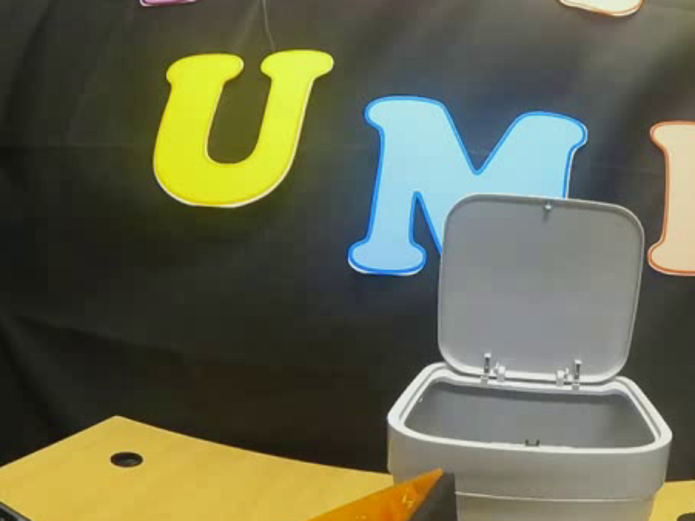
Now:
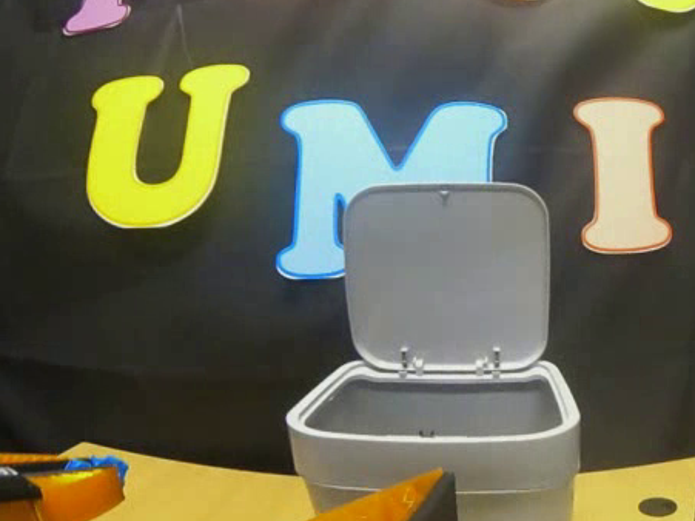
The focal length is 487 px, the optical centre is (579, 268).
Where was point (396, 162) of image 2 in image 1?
[477, 166]
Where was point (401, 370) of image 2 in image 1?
[483, 375]
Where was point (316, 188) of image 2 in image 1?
[396, 185]
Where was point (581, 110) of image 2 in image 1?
[658, 131]
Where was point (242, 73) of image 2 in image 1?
[326, 61]
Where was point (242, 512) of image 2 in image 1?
[283, 501]
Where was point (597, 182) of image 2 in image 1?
[667, 204]
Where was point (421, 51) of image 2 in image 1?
[506, 57]
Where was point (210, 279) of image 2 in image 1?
[274, 264]
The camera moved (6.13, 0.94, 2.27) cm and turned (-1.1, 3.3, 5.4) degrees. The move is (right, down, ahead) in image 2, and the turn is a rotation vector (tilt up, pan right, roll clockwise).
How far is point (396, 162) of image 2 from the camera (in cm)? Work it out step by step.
Match in image 1: (477, 166)
Lens distortion: too large to triangulate
Depth by eye ≈ 69.4 cm
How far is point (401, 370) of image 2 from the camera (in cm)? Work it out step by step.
Match in image 1: (483, 375)
Lens distortion: too large to triangulate
Depth by eye ≈ 44.8 cm
